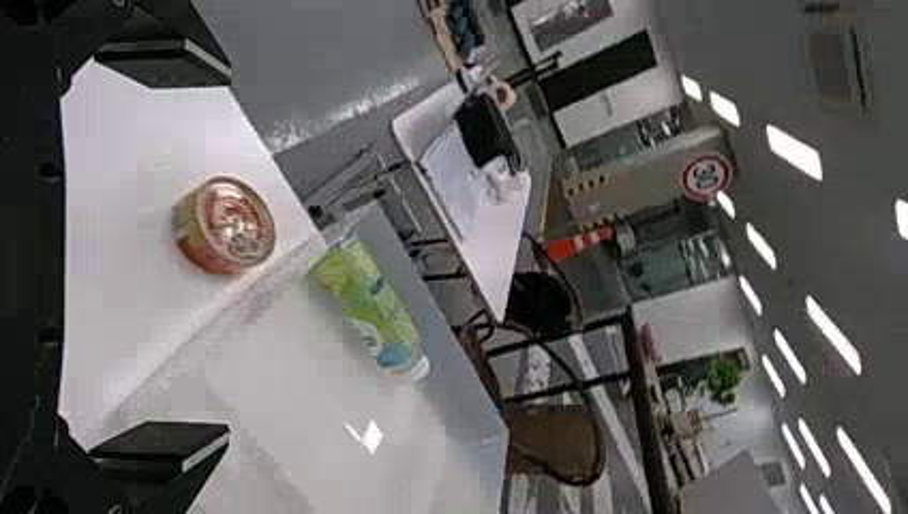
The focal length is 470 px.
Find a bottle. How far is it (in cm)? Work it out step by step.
Position in the image: (345, 273)
Endpoints: (354, 329), (397, 297)
Size in pixels = sqrt((397 - 354)**2 + (329 - 297)**2) = 54 px
Actual size ~ 5.6 cm
Depth = focal length * actual size / size in pixels = 470 * 5.6 / 54 = 48.7 cm
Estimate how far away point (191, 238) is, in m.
0.35
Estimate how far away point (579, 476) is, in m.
1.48
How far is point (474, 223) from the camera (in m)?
1.30
